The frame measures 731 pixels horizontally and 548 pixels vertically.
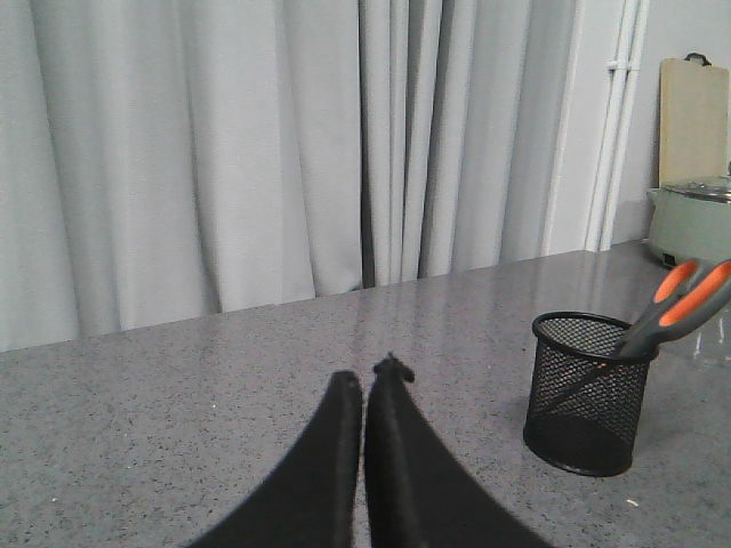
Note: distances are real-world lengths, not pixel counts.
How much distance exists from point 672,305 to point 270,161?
17.17 inches

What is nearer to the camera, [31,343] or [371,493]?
[371,493]

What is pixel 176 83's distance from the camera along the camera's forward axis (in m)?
0.596

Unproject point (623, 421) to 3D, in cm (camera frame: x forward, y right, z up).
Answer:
(41.2, 18.6, -12.4)

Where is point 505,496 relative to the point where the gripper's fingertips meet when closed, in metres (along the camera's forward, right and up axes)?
(0.276, 0.096, -0.136)

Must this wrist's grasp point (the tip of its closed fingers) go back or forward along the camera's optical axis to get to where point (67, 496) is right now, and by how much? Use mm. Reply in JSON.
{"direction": "forward", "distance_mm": 246}

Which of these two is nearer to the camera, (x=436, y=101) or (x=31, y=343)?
(x=31, y=343)

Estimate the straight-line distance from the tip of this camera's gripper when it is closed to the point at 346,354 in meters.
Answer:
0.481

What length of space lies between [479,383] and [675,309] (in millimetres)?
201

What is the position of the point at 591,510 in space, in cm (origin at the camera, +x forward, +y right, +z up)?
(38.3, 15.2, -17.5)

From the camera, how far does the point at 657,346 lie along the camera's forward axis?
1.339 feet

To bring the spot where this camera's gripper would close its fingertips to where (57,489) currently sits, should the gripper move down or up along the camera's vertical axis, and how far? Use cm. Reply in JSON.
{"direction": "down", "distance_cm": 12.1}

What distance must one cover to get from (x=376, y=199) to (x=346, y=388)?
70.7cm

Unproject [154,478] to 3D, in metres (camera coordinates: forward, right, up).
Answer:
(0.384, -0.143, -0.154)

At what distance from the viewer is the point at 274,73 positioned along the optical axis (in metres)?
0.630

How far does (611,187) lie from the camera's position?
1093 mm

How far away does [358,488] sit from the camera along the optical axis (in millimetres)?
90

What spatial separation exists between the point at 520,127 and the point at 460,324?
0.428 metres

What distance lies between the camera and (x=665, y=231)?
1.027m

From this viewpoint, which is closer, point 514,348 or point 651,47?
point 514,348

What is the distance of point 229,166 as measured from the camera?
63.9cm

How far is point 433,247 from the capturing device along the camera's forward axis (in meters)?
0.903

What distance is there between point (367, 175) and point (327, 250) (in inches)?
4.76

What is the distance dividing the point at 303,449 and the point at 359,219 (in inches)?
28.65

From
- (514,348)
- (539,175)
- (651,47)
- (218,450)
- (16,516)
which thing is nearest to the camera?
(16,516)

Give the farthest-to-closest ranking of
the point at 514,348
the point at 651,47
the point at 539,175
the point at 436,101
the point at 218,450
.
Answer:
the point at 651,47
the point at 539,175
the point at 436,101
the point at 514,348
the point at 218,450

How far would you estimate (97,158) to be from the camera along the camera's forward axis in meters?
0.565
